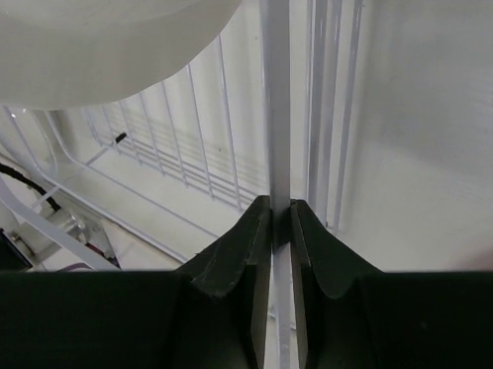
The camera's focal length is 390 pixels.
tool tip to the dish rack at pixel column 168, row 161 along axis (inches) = 6.2
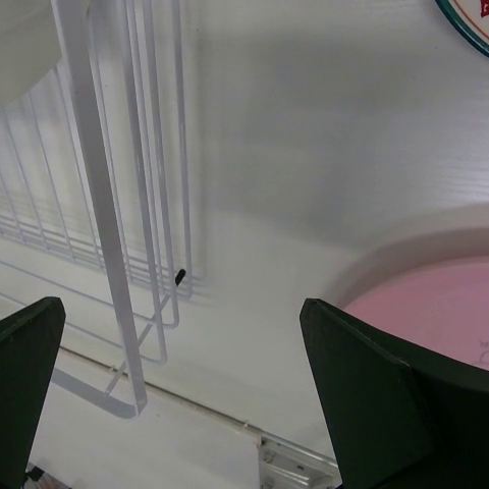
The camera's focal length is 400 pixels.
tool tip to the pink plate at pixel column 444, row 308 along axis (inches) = 1.4
